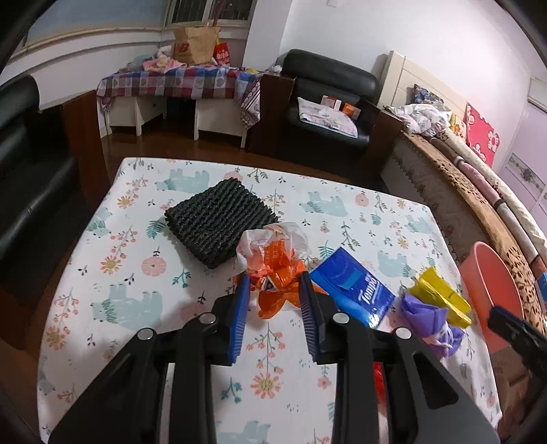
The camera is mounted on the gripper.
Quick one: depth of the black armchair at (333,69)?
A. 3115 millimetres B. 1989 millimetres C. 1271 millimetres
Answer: C
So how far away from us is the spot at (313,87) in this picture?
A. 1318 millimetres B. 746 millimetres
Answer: A
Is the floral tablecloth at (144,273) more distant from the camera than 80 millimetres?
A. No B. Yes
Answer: B
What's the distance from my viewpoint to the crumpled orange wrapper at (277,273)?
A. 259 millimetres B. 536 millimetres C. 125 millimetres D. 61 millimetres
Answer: C
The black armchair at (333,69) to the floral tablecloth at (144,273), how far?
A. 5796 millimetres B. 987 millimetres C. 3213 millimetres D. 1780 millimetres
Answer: D
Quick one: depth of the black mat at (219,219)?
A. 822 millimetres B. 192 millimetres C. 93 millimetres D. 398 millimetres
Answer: B
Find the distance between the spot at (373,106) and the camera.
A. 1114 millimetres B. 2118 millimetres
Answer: A
